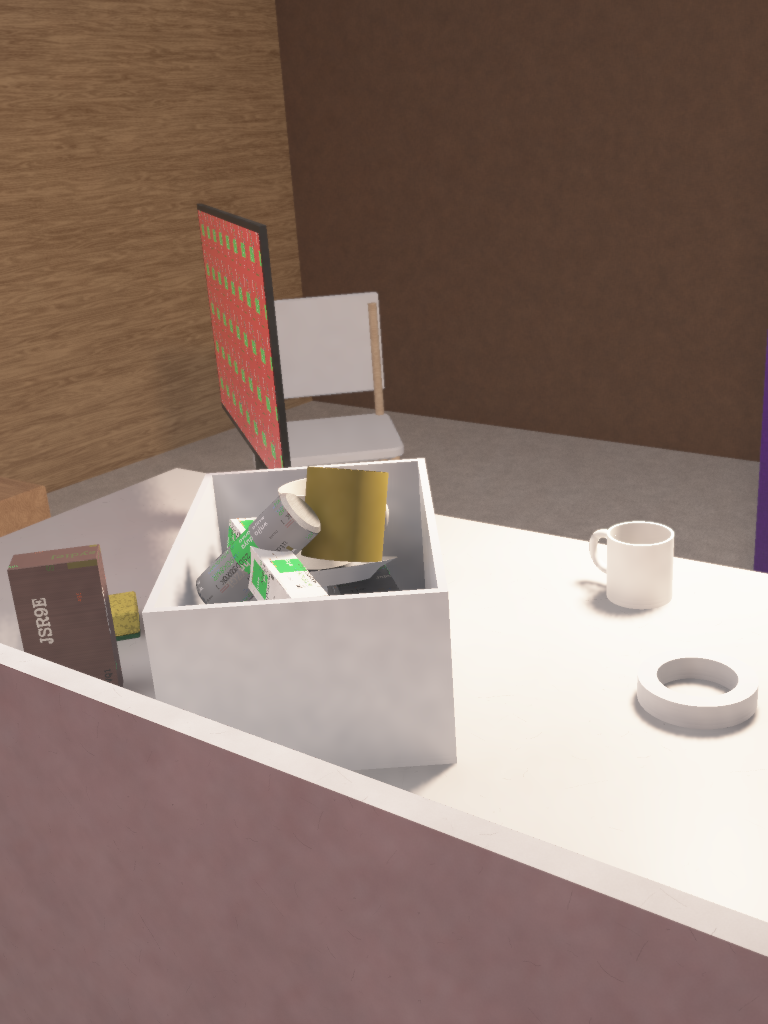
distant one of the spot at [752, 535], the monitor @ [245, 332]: the spot at [752, 535]
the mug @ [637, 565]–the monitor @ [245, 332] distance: 0.58 meters
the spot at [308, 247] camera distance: 5.21 meters
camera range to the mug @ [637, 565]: 1.19 meters
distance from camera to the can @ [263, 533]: 1.00 meters
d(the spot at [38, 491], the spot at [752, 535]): 2.24 meters
